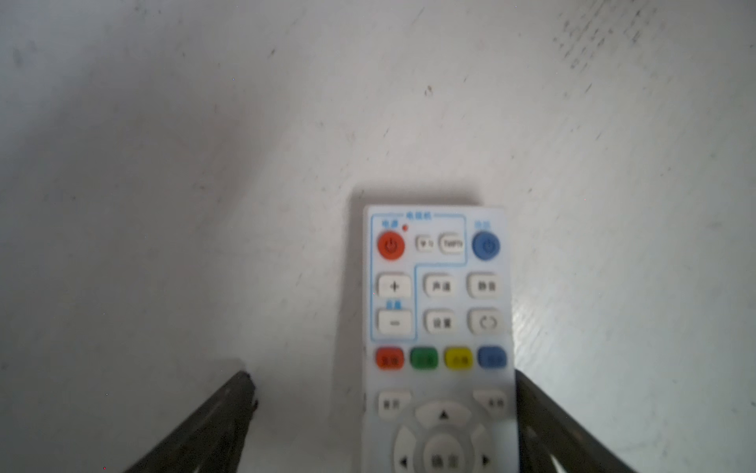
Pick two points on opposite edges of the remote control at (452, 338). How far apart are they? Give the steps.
Physical size ≈ 4.8 cm
Edge pixels: (362, 338), (513, 338)
Size in pixels = 513 − 362 = 151 px
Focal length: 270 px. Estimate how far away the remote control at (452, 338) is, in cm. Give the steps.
Depth = focal length × physical size / size in pixels = 270 × 4.8 / 151 = 8.6 cm
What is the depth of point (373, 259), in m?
0.085
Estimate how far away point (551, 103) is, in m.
0.105
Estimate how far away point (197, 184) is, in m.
0.100
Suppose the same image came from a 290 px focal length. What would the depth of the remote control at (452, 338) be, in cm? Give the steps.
Depth = focal length × physical size / size in pixels = 290 × 4.8 / 151 = 9.2 cm
